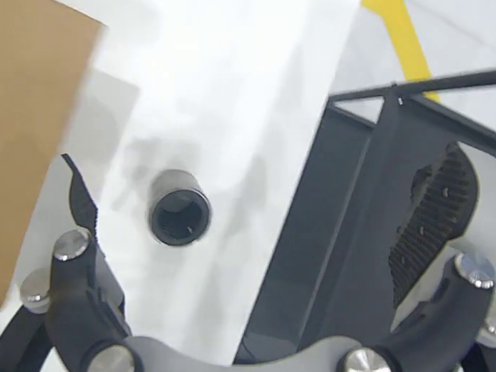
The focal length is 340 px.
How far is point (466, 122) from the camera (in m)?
0.65
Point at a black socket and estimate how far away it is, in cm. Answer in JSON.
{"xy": [180, 217], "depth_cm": 27.5}
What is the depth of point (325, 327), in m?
0.60
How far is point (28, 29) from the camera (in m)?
0.15
